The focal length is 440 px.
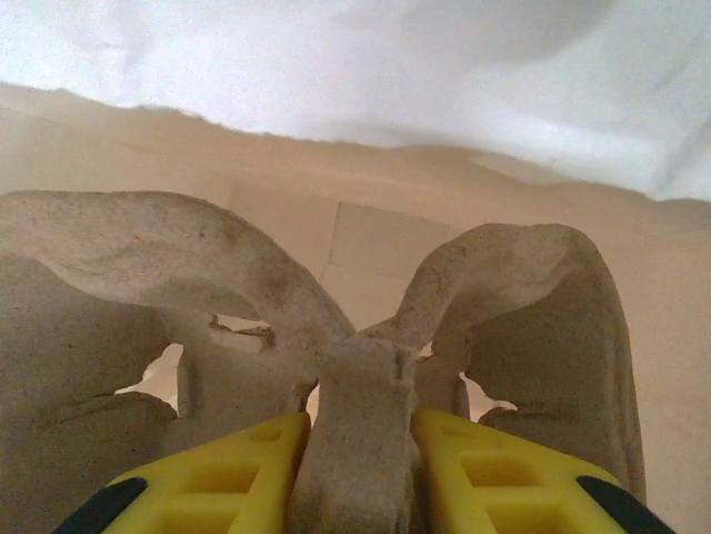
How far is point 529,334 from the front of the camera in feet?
0.39

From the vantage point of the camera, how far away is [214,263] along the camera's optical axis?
0.07m

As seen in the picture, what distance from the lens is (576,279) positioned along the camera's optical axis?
0.358 ft

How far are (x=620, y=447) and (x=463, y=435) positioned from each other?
0.06m

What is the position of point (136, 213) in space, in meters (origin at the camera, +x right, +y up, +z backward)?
(-0.034, 0.008, -0.066)

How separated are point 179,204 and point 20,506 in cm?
8.8

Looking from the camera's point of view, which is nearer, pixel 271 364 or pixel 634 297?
pixel 271 364

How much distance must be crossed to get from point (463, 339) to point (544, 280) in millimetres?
32

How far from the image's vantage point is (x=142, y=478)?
0.06m

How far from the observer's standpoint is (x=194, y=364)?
4.61 inches

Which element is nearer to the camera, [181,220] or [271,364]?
[181,220]

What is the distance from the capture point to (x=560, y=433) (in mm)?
115

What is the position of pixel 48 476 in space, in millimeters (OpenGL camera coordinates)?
(-74, -50, -103)

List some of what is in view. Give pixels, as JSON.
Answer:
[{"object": "pulp carrier", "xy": [222, 278]}]

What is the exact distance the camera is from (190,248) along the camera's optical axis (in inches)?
2.62

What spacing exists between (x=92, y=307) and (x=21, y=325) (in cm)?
1.4

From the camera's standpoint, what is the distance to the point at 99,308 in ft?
0.35

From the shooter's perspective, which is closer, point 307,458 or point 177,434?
point 307,458
